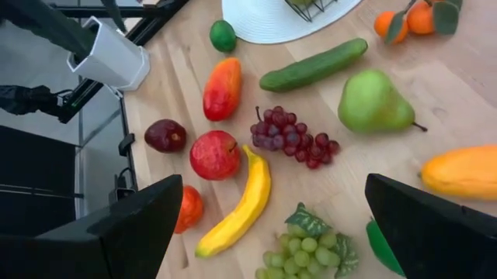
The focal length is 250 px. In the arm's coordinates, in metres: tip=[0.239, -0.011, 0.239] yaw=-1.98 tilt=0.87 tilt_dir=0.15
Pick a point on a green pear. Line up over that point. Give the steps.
Green pear: pixel (375, 109)
Going straight down, the gripper lands at: (365, 214)
Offset right in the picture ≈ 0.035 m
Offset up in the picture ≈ 0.111 m
Picture right, in the arm's axes = (cos(yaw), sin(yaw)) = (cos(-1.98), sin(-1.98)) = (-0.398, -0.917)
Picture up, in the arm's axes = (-sin(yaw), cos(yaw)) = (0.917, -0.398)
Move = offset right × picture right + offset up × picture up = 0.035 × (-0.398, -0.917) + 0.111 × (0.917, -0.398) = (0.088, -0.076) m
Target = tip + move = (0.239, -0.011) + (0.088, -0.076) = (0.327, -0.087) m
Length of the move = √(0.088² + (-0.076)²) = 0.116 m
Lined up before the move (within 0.02 m)? 0.116 ≥ 0.02, so no
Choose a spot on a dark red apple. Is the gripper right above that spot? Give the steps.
Dark red apple: pixel (214, 152)
Going straight down, the gripper lands at: (365, 214)
Offset right in the picture ≈ -0.181 m
Offset up in the picture ≈ 0.090 m
Picture right, in the arm's axes = (cos(yaw), sin(yaw)) = (cos(-1.98), sin(-1.98)) = (-0.398, -0.917)
Picture up, in the arm's axes = (-sin(yaw), cos(yaw)) = (0.917, -0.398)
Move = offset right × picture right + offset up × picture up = -0.181 × (-0.398, -0.917) + 0.090 × (0.917, -0.398) = (0.155, 0.130) m
Target = tip + move = (0.239, -0.011) + (0.155, 0.130) = (0.394, 0.119) m
Length of the move = √(0.155² + 0.130²) = 0.202 m
Lined up (within 0.02 m)? 0.202 ≥ 0.02, so no
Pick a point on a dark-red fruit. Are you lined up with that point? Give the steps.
Dark-red fruit: pixel (165, 132)
Going straight down, the gripper lands at: (365, 214)
Offset right in the picture ≈ -0.311 m
Offset up in the picture ≈ 0.153 m
Picture right, in the arm's axes = (cos(yaw), sin(yaw)) = (cos(-1.98), sin(-1.98)) = (-0.398, -0.917)
Picture up, in the arm's axes = (-sin(yaw), cos(yaw)) = (0.917, -0.398)
Move = offset right × picture right + offset up × picture up = -0.311 × (-0.398, -0.917) + 0.153 × (0.917, -0.398) = (0.264, 0.224) m
Target = tip + move = (0.239, -0.011) + (0.264, 0.224) = (0.503, 0.213) m
Length of the move = √(0.264² + 0.224²) = 0.346 m
Lined up (within 0.02 m)? 0.346 ≥ 0.02, so no
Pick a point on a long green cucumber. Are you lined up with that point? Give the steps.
Long green cucumber: pixel (303, 73)
Going straight down, the gripper lands at: (365, 214)
Offset right in the picture ≈ -0.052 m
Offset up in the picture ≈ 0.204 m
Picture right, in the arm's axes = (cos(yaw), sin(yaw)) = (cos(-1.98), sin(-1.98)) = (-0.398, -0.917)
Picture up, in the arm's axes = (-sin(yaw), cos(yaw)) = (0.917, -0.398)
Move = offset right × picture right + offset up × picture up = -0.052 × (-0.398, -0.917) + 0.204 × (0.917, -0.398) = (0.208, -0.034) m
Target = tip + move = (0.239, -0.011) + (0.208, -0.034) = (0.447, -0.045) m
Length of the move = √(0.208² + (-0.034)²) = 0.211 m
Lined up (within 0.02 m)? 0.211 ≥ 0.02, so no
